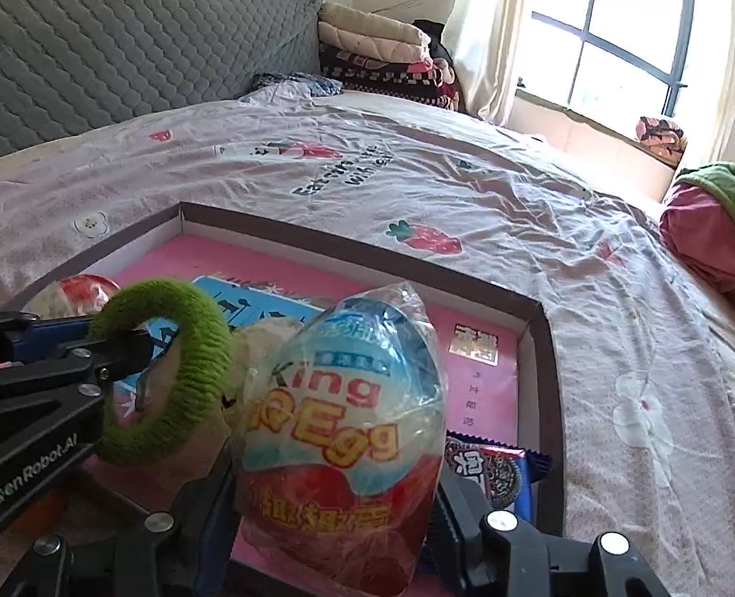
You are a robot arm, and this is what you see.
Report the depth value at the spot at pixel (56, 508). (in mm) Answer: The camera's distance to the spot at pixel (56, 508) comes out to 104 mm.
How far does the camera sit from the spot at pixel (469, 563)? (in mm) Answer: The z-distance from the camera to the spot at pixel (469, 563) is 64 mm.
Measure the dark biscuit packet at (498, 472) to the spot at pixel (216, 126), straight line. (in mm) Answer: The actual distance between the dark biscuit packet at (498, 472) and the spot at pixel (216, 126) is close to 674 mm.
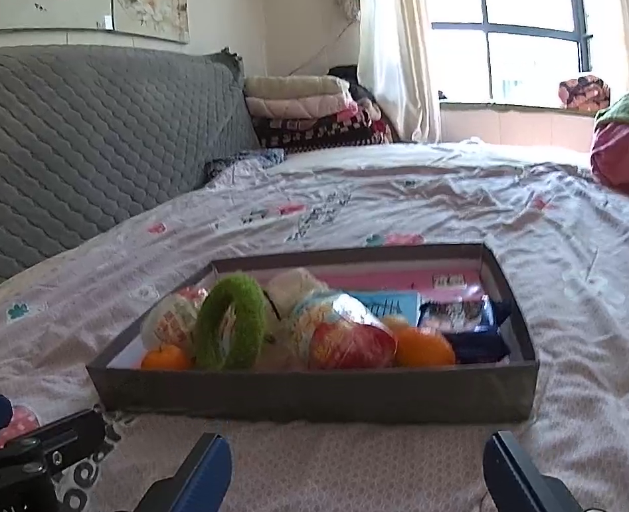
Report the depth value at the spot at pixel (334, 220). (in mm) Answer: The camera's distance to the spot at pixel (334, 220) comes out to 633 mm.
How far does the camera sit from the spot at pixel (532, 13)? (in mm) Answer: The z-distance from the camera to the spot at pixel (532, 13) is 2729 mm.
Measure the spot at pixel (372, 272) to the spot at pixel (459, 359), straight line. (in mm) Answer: The actual distance between the spot at pixel (372, 272) and the spot at pixel (459, 359) is close to 206 mm.
